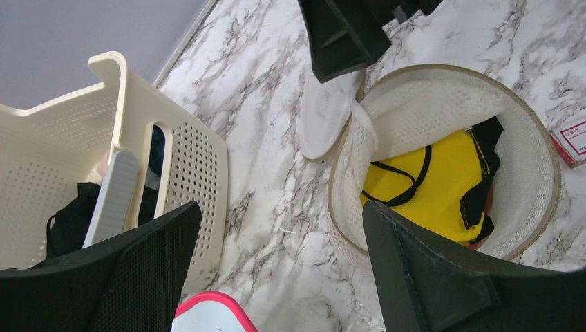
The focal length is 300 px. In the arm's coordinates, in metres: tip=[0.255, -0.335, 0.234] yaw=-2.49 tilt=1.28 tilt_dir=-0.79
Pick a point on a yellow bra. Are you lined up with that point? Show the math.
Yellow bra: at (428, 187)
Where the gripper would land if lowered straight down: (345, 241)
Offset right in the picture ≈ 0.073 m
Offset up in the picture ≈ 0.044 m
Picture right, in the arm's axes = (cos(yaw), sin(yaw)) = (cos(-2.49), sin(-2.49)) = (-0.795, -0.606)
Picture up, in the arm's axes = (-sin(yaw), cos(yaw)) = (0.606, -0.795)
Move = offset right · picture right + offset up · picture up = 0.073 · (-0.795, -0.606) + 0.044 · (0.606, -0.795) = (-0.031, -0.079) m
Goal = tip + move = (0.255, -0.335) + (-0.031, -0.079) = (0.224, -0.414) m
Length of the move = √((-0.031)² + (-0.079)²) = 0.085 m
Lined up (within 0.02 m)? 0.085 ≥ 0.02, so no
